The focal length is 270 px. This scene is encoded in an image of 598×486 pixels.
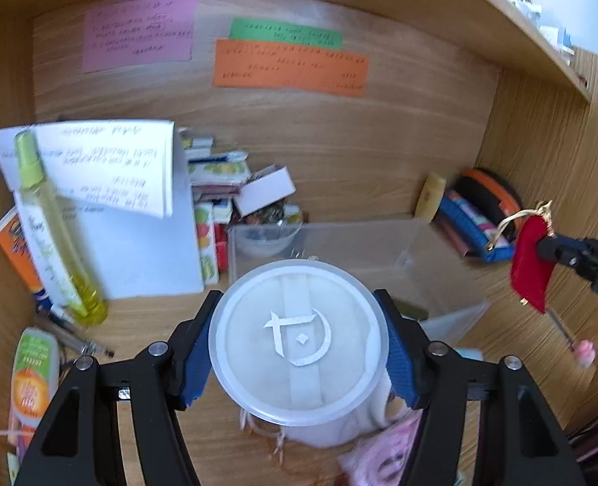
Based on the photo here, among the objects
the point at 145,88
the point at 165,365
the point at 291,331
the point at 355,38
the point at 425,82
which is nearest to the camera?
the point at 165,365

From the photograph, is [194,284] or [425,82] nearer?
[194,284]

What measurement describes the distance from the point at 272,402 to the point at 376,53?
0.400 metres

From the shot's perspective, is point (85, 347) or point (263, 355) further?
point (85, 347)

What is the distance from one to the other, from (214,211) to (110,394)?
0.226 meters

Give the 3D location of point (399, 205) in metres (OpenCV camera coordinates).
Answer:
(0.192, -0.070, 0.494)

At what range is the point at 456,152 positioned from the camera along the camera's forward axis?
0.453 metres

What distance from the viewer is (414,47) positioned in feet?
0.990

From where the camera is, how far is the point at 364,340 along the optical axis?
89 millimetres

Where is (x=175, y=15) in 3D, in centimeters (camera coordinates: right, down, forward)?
(-13.8, -25.0, 20.0)

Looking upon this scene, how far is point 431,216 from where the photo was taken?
0.465m

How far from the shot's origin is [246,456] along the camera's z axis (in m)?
0.172

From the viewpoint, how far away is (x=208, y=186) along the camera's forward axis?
245 millimetres

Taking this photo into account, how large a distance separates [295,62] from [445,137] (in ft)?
1.022

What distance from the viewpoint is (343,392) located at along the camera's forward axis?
0.080 meters

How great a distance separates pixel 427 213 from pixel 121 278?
49.5 centimetres

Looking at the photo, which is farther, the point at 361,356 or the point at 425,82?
the point at 425,82

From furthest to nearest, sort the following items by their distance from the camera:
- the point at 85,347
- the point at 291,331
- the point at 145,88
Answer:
the point at 145,88, the point at 85,347, the point at 291,331

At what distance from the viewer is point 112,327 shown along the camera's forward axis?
240mm

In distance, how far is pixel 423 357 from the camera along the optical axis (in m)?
0.074

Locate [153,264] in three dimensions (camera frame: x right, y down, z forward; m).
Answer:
(-0.155, 0.025, 0.262)

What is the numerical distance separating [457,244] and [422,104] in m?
0.252

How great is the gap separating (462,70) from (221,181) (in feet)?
1.442
